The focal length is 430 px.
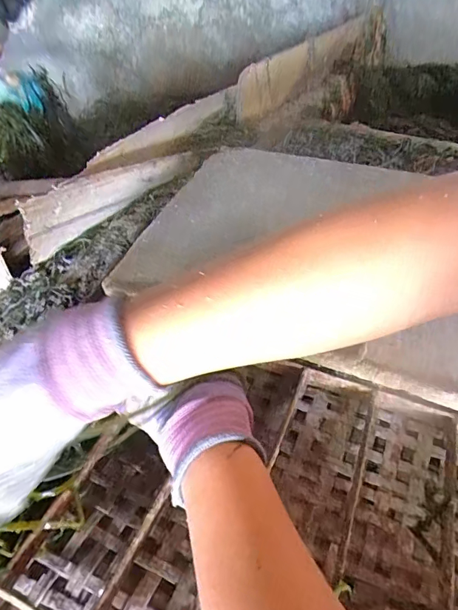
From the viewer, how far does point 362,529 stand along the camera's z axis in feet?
0.980

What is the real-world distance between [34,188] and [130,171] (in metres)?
0.189

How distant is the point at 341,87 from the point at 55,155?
2.353 feet

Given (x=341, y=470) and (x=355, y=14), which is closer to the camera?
(x=341, y=470)

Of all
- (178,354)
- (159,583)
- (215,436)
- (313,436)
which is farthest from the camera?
(313,436)

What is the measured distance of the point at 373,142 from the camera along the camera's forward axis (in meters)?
0.653

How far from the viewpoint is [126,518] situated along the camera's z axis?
0.300 metres

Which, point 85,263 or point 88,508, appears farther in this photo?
point 85,263

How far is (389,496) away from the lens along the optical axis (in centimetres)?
31.4

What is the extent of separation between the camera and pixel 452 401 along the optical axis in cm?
32.9

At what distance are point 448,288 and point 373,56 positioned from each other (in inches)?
51.91

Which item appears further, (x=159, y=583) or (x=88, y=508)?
(x=88, y=508)

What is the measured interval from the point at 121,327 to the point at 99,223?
42.5cm

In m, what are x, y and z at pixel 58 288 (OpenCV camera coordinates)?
(-0.191, -0.019, 0.483)

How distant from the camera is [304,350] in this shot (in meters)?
0.217

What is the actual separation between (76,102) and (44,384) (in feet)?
6.422

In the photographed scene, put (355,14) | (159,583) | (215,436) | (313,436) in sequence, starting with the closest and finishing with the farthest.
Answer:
1. (215,436)
2. (159,583)
3. (313,436)
4. (355,14)

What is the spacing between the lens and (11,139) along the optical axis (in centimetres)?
101.4

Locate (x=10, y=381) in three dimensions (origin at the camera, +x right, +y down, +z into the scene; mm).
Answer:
(-93, 32, 182)

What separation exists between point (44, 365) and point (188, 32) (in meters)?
1.638

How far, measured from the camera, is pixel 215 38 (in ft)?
4.936

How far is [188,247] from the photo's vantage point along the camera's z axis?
1.502 ft

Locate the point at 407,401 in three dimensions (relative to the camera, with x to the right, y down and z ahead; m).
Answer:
(0.142, 0.077, 0.343)
